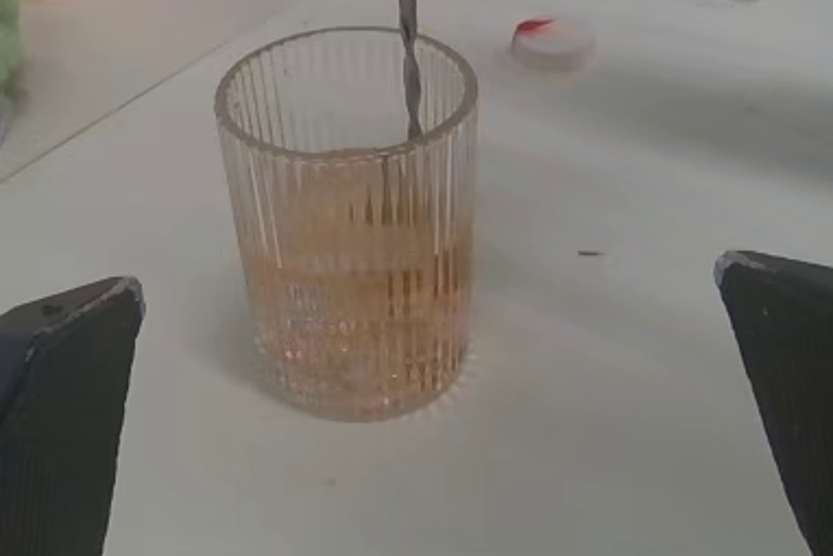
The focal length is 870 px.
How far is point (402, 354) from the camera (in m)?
0.244
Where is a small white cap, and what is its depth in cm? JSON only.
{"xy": [550, 42], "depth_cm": 40.5}
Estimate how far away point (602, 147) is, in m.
0.352
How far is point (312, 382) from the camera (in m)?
0.247
